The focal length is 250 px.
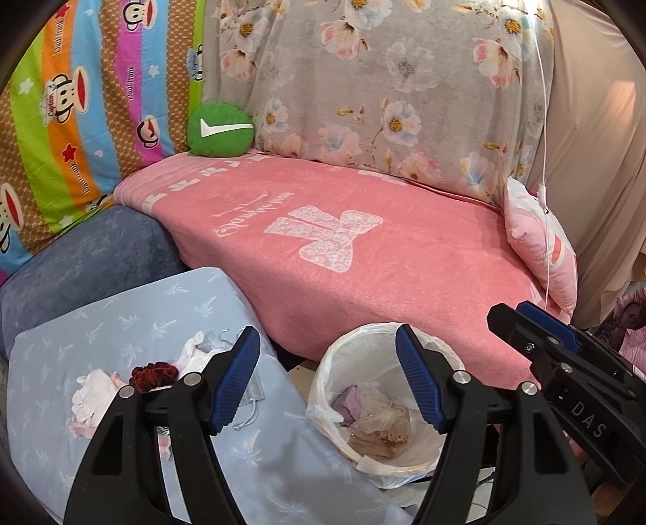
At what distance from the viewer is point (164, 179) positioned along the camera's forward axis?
0.766 meters

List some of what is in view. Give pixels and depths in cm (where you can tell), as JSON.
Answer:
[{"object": "pink pillow", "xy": [541, 246], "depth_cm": 47.0}, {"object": "grey face mask", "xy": [252, 394], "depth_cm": 28.8}, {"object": "white trash bin", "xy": [323, 388], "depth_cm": 30.3}, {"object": "pink blanket", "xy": [363, 250], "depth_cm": 52.7}, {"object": "hanging white cord", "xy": [545, 162]}, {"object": "green round cushion", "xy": [220, 129], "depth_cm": 98.3}]

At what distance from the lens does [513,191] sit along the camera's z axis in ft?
2.066

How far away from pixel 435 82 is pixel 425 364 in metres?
0.930

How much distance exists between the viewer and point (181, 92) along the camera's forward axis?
31.25 inches

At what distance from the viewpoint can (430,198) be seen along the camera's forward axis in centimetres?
81.1

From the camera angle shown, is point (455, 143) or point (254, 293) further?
point (455, 143)

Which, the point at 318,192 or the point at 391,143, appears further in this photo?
the point at 391,143

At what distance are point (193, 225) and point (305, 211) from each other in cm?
29.7

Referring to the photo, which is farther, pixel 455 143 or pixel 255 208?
pixel 455 143

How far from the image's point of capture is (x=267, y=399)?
0.969ft

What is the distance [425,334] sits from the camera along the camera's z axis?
0.388 metres

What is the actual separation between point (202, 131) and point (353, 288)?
1.070 meters

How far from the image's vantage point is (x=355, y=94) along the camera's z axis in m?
0.785

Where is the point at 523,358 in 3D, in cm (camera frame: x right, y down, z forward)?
(36.0, 17.4, 33.1)

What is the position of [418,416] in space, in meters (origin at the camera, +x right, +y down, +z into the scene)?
(0.184, 0.310, 0.415)

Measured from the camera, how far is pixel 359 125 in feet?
2.835

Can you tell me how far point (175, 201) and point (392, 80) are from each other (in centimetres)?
84.1
